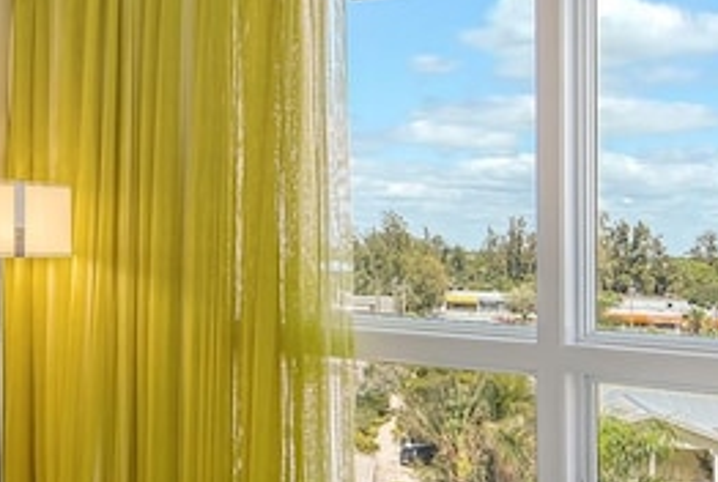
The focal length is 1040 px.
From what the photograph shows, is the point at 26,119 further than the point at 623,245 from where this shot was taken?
Yes

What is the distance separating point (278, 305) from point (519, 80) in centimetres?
93

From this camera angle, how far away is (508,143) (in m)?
3.05

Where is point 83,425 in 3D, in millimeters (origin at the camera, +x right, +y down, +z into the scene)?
(-884, 596, 3264)

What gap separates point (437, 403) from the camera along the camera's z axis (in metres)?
3.09

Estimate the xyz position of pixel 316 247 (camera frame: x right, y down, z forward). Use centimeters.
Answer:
(-13, 2, 300)

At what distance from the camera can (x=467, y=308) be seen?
308cm

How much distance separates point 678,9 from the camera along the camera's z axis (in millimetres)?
2863

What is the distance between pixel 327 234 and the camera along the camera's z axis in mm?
2998

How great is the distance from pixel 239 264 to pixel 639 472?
1216 millimetres

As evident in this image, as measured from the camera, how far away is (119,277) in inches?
128

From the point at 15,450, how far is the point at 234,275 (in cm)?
103

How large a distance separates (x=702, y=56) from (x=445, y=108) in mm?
690

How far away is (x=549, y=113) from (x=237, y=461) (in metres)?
1.32

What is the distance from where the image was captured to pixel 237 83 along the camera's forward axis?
311cm

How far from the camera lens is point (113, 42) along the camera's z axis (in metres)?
3.29

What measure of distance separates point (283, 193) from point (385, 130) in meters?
0.40

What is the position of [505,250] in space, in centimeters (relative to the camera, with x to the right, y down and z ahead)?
(40, 3, 304)

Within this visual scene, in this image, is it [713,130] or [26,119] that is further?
[26,119]

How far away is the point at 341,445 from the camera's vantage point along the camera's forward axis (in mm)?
3002

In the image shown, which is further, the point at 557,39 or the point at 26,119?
the point at 26,119
